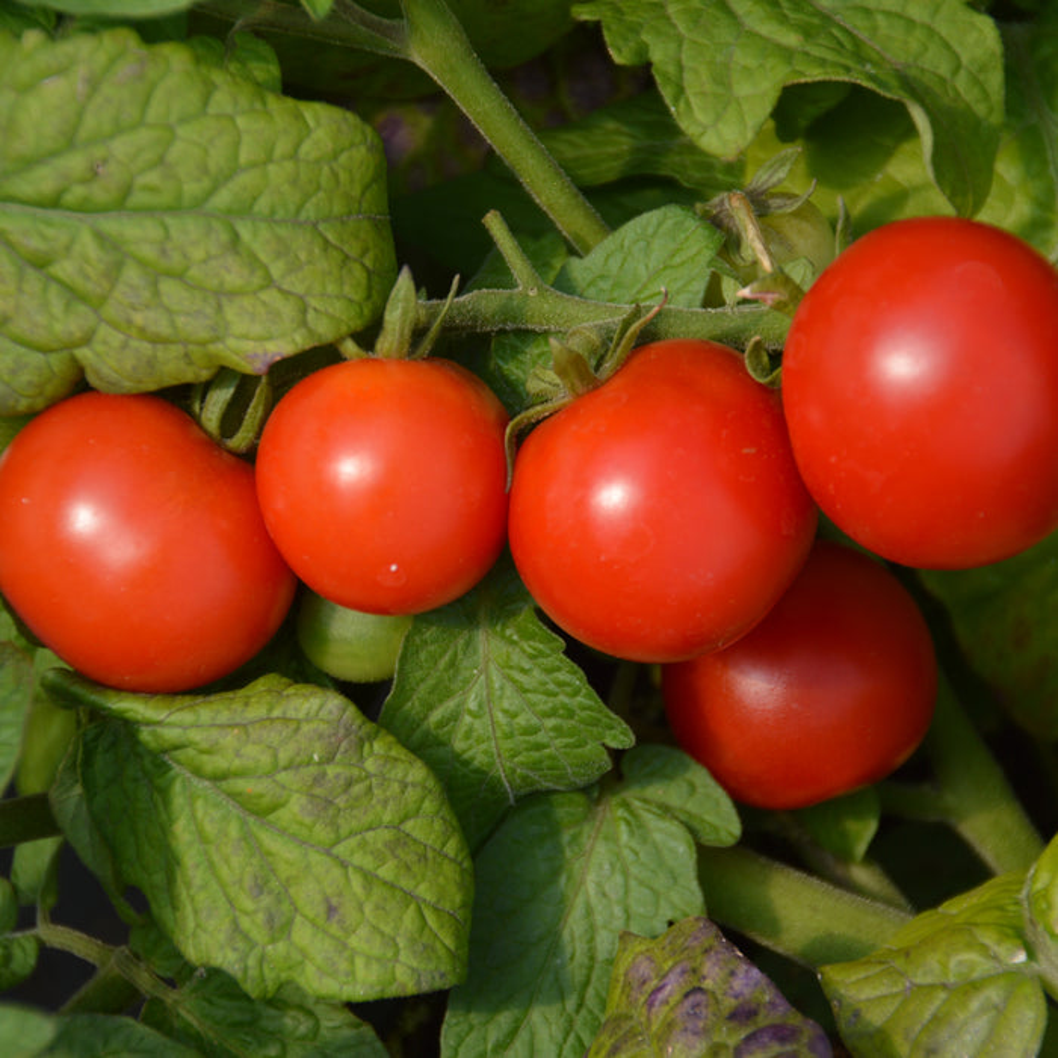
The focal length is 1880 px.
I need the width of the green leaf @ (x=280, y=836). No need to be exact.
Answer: The green leaf @ (x=280, y=836) is approximately 3 cm in width.
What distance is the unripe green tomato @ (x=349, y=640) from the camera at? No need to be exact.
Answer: The camera is separated from the unripe green tomato @ (x=349, y=640) by 21 cm.
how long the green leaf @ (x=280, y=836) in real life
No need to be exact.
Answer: The span of the green leaf @ (x=280, y=836) along its longest direction is 5 cm.
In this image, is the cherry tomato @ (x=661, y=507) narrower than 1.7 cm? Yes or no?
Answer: No
